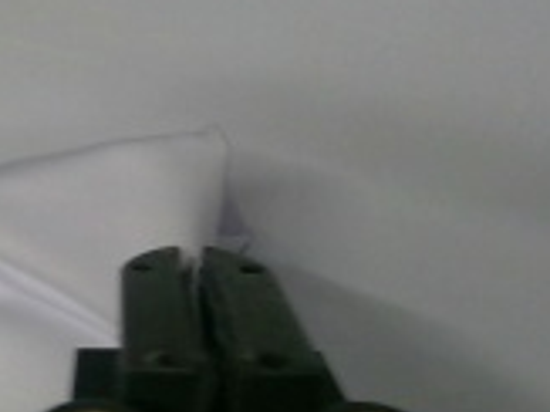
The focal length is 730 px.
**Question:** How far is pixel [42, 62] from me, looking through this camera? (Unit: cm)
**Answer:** 17.2

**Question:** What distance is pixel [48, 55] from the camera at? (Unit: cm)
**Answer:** 17.2

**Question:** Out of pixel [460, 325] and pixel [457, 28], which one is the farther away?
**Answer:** pixel [457, 28]

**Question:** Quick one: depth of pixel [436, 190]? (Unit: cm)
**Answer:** 14.0

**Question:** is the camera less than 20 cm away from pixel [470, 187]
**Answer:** Yes.

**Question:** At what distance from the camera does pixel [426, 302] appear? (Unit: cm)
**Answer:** 12.9

